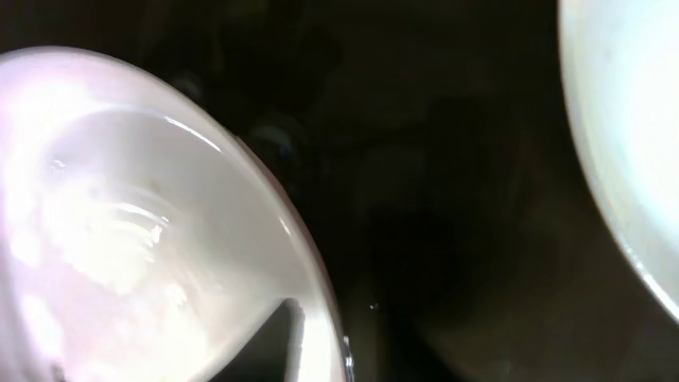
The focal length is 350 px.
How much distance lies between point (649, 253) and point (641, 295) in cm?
1.1

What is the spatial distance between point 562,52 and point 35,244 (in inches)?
8.24

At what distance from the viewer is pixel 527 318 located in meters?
0.093

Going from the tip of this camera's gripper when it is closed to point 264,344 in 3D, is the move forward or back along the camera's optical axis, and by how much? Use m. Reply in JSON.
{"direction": "back", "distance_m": 0.028}

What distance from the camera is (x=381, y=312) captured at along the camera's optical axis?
106 mm

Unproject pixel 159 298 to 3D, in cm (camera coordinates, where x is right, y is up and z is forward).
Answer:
(-7.2, -4.4, 13.8)

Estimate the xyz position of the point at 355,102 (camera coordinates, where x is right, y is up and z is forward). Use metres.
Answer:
(0.006, 0.025, 0.100)

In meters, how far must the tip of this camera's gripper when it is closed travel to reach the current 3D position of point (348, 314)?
0.022

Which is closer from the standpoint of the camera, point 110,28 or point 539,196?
point 539,196

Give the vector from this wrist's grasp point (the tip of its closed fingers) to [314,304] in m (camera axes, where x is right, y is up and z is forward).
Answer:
(-0.007, -0.005, 0.024)

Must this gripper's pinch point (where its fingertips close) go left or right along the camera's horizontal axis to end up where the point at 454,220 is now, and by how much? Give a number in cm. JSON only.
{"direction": "right", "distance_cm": 3.3}

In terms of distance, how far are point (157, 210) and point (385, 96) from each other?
3.85 inches

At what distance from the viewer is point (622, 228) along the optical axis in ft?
0.272

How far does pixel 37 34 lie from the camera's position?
135mm

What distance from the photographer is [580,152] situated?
0.275ft

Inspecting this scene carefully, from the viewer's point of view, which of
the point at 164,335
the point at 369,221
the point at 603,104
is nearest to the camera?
the point at 603,104

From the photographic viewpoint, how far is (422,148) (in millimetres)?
96

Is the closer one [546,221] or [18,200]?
[546,221]

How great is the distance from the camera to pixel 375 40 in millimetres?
96

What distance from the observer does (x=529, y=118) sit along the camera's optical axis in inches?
3.40

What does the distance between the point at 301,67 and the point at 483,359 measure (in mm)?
100

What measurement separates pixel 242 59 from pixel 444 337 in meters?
0.105

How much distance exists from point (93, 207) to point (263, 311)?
0.085 m

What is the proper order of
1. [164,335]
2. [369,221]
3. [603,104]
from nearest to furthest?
[603,104] → [369,221] → [164,335]

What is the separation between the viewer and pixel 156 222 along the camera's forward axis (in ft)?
0.442

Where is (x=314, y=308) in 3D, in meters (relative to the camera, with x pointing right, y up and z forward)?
(-0.008, -0.041, 0.119)

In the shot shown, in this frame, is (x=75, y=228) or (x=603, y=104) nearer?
(x=603, y=104)
